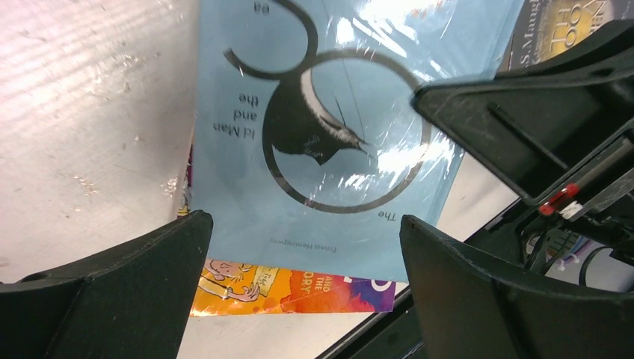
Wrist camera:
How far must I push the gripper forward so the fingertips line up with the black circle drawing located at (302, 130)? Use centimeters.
5.1 centimeters

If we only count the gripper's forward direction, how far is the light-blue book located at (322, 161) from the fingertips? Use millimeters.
43 millimeters

